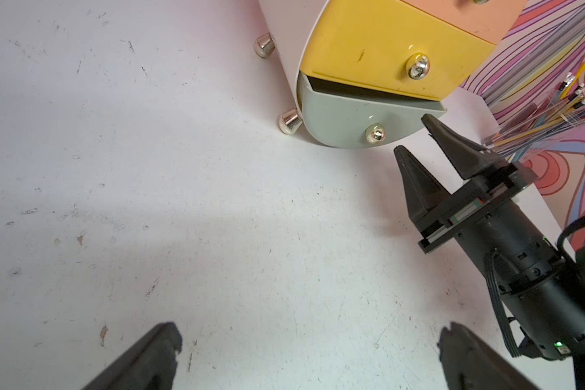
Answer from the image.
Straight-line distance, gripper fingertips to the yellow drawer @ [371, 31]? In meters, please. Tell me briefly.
About 0.21 meters.
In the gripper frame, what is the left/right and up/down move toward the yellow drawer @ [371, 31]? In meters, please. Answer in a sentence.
Move the gripper 0.05 meters to the right and 0.08 meters up.
